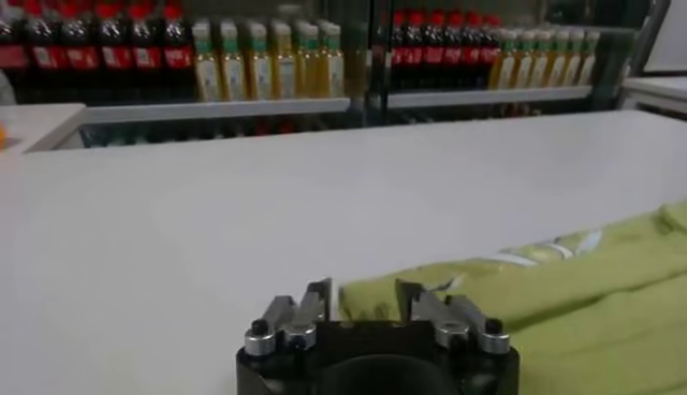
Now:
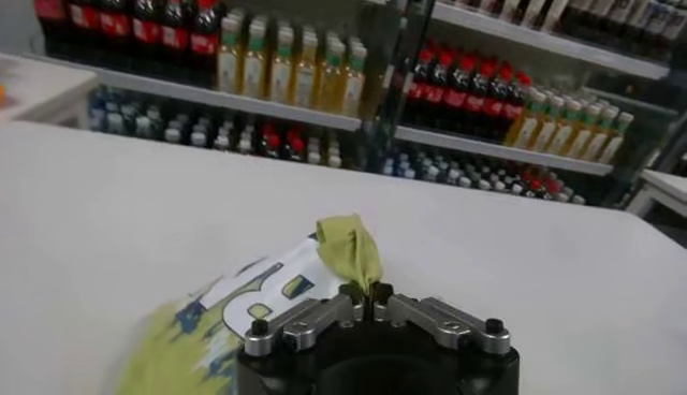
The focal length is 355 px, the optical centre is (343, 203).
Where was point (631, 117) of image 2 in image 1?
[597, 35]
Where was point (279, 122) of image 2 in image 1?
[269, 121]
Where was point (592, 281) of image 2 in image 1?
[638, 165]
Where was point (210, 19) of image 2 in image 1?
[180, 31]
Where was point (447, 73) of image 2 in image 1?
[421, 32]
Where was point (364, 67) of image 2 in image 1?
[340, 44]
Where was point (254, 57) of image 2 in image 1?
[232, 59]
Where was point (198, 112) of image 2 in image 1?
[185, 132]
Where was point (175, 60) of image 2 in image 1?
[154, 81]
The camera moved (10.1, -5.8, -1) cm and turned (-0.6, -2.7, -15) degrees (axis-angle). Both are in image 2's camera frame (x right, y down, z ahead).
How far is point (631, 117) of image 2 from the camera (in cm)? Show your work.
Same point in image 1: (597, 35)
Lens distortion: small
Without the rotation = (597, 35) rotated by (0.6, 2.7, 15) degrees = (662, 101)
Shift in x = 662 - 631 = 31 px
Pixels from centre = 662 - 343 = 319 px
Depth = (focal length · move right - pixels from centre · move ahead) / shift = (355 · 10.1 - 319 · (-1)) / 31 = (3585.5 - (-319)) / 31 = 3904.5 / 31 = 126.0 cm
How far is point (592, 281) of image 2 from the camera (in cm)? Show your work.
Same point in image 1: (638, 165)
Lens distortion: small
Without the rotation = (638, 165) rotated by (0.6, 2.7, 15) degrees = (668, 243)
Shift in x = 668 - 592 = 76 px
Pixels from centre = 668 - 343 = 325 px
Depth = (focal length · move right - pixels from centre · move ahead) / shift = (355 · 10.1 - 325 · (-1)) / 76 = (3585.5 - (-325)) / 76 = 3910.5 / 76 = 51.5 cm
